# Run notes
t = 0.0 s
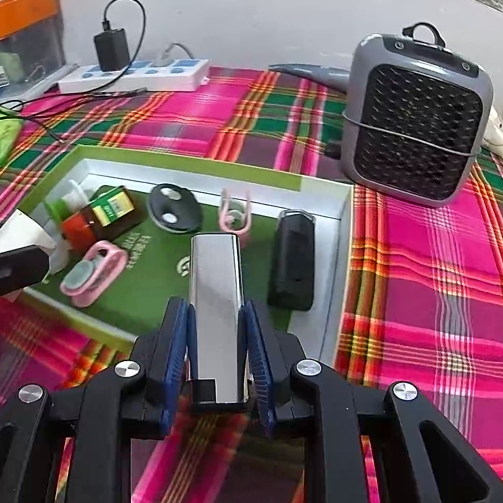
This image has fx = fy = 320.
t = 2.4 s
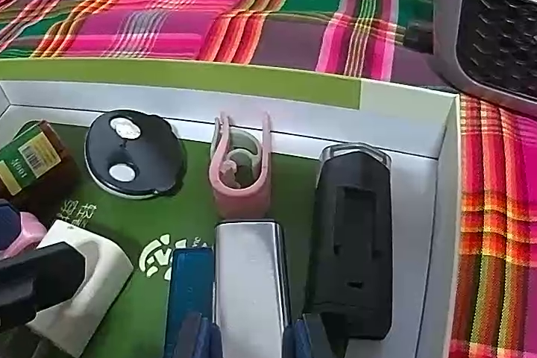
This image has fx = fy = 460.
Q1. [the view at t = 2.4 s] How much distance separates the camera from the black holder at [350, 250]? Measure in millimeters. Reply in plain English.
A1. The depth is 135 mm.

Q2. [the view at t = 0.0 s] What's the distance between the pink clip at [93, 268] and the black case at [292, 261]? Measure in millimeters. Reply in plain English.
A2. About 122 mm apart.

